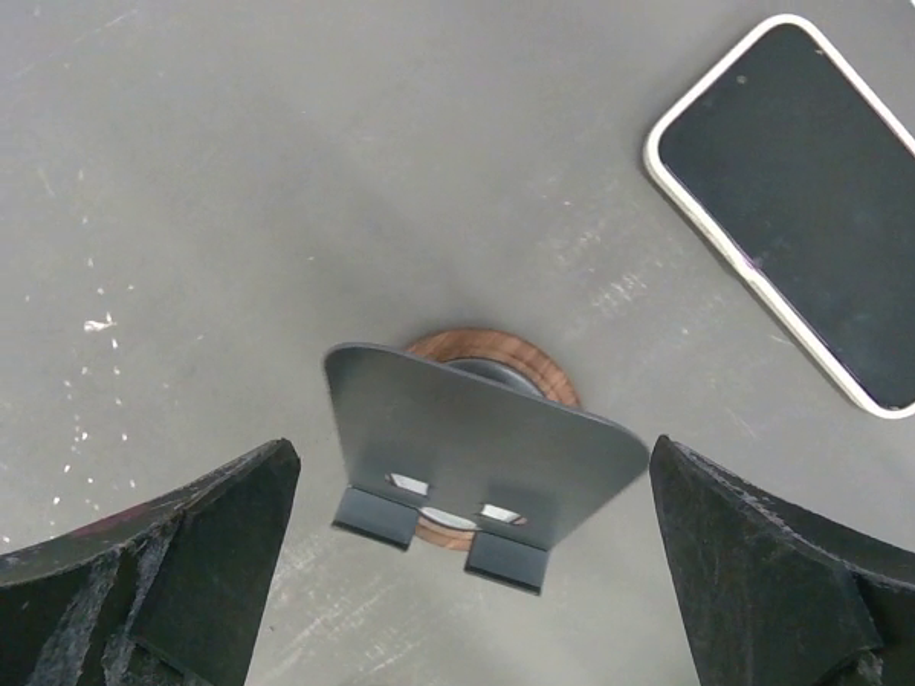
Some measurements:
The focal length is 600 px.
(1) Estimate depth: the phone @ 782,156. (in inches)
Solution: 8.8 in
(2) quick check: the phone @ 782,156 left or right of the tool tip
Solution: Right
